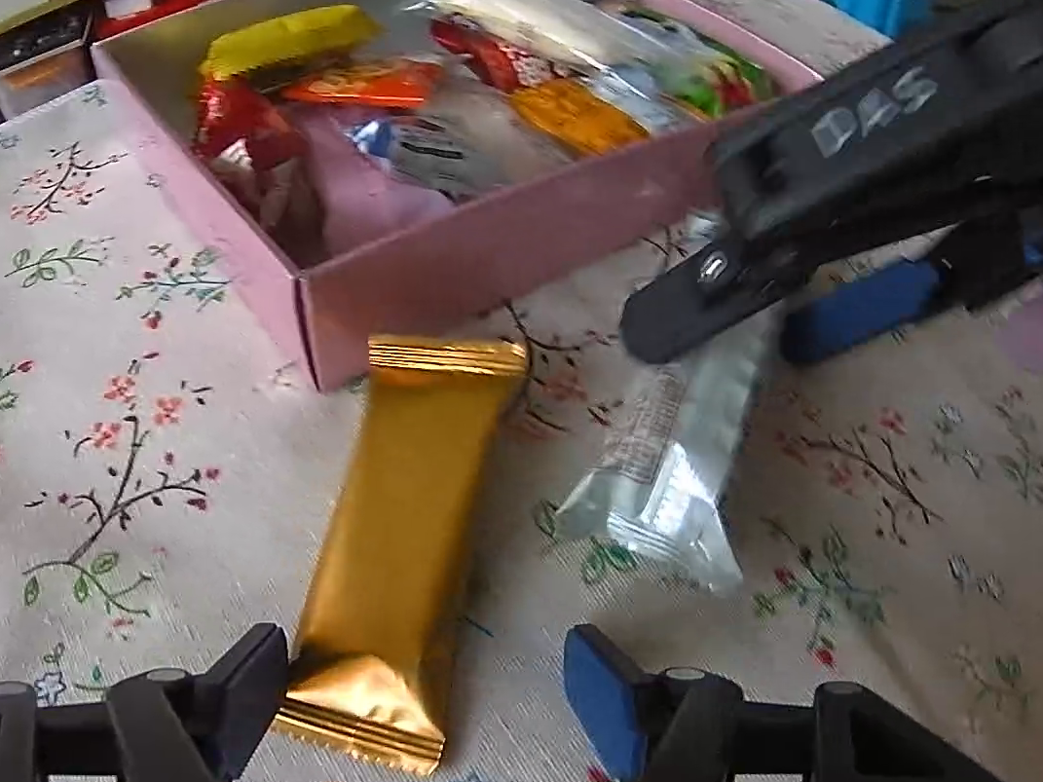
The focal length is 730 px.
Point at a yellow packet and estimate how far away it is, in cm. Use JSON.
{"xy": [380, 616], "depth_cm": 15.3}
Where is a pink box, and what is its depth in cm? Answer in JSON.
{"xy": [423, 279], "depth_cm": 18.8}
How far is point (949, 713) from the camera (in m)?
0.148
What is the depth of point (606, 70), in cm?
22.6
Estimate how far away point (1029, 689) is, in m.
0.149
